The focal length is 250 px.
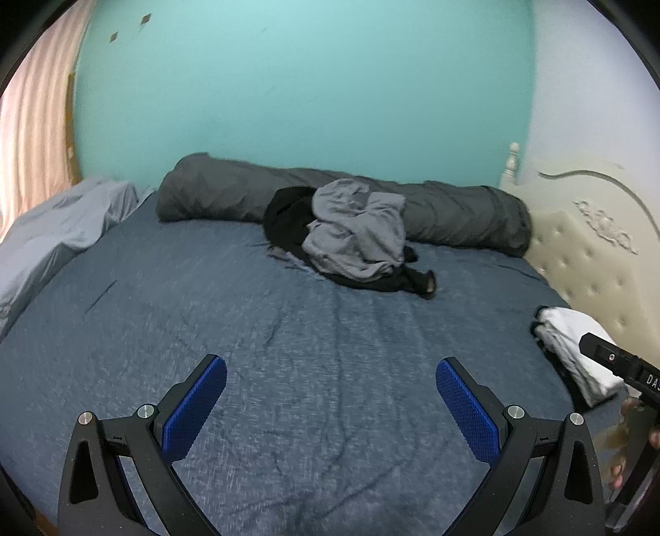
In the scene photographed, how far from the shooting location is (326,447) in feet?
1.153

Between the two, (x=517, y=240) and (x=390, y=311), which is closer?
(x=390, y=311)

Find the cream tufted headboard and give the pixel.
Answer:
[590,256]

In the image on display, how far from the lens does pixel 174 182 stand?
2.684 feet

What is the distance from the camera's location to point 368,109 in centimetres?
98.3

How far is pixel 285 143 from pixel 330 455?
3.921 feet

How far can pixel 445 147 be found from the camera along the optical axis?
3.500 feet

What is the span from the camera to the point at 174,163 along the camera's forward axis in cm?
105.6

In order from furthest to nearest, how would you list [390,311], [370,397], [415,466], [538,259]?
[538,259], [390,311], [370,397], [415,466]

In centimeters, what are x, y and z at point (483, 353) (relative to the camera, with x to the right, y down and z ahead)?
(39.4, 18.8, 54.9)

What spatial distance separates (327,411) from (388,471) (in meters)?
0.155

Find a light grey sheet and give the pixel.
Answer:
(61, 231)

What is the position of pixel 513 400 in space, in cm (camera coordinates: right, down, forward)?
(42.5, 28.0, 42.5)

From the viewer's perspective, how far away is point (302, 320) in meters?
0.587

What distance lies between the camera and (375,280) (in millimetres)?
746

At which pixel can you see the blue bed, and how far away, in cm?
(288, 329), 55.7 cm

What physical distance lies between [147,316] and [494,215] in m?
1.321

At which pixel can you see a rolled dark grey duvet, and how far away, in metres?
(454,214), 0.982 metres

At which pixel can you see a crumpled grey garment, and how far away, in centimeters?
(357, 231), 74.9 centimeters

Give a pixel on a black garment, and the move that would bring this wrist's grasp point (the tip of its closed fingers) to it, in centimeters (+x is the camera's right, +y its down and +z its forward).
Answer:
(288, 222), offset (-14.7, -23.6, 73.8)

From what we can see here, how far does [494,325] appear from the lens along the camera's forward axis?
2.094 ft

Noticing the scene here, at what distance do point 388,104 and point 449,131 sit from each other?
0.343 m

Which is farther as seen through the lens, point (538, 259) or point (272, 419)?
point (538, 259)
